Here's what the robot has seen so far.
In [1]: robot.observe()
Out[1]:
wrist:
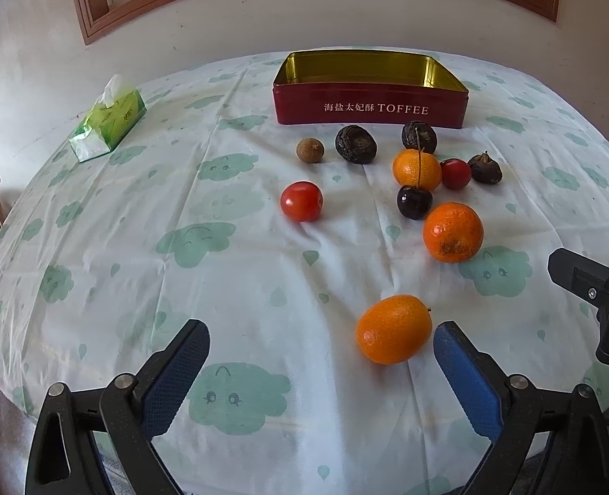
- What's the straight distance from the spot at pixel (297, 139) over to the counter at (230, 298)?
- About 189 mm
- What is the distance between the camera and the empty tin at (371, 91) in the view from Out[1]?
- About 261 mm
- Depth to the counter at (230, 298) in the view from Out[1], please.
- About 178 mm
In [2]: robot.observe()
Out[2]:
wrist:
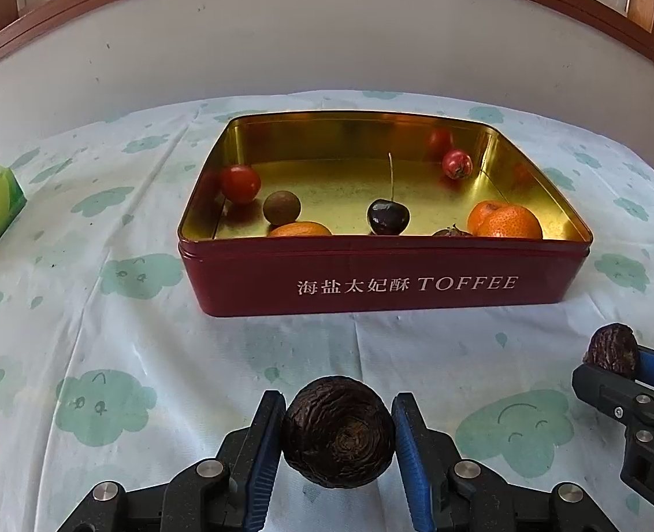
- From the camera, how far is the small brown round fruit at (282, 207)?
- About 233 mm
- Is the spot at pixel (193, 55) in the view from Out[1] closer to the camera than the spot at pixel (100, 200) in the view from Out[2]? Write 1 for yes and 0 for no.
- 0
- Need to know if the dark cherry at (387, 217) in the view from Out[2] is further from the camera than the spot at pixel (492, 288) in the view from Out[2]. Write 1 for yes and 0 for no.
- 1
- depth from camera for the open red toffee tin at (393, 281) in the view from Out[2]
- About 176 mm
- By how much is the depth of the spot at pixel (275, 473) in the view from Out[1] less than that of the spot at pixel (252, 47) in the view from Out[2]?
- 419 mm
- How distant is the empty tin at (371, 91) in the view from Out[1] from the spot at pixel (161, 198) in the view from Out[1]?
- About 248 mm
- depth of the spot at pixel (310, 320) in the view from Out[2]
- About 187 mm
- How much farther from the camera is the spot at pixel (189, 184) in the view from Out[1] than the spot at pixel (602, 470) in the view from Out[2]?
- 142 mm
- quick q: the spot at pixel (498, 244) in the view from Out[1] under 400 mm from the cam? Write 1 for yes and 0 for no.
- 1
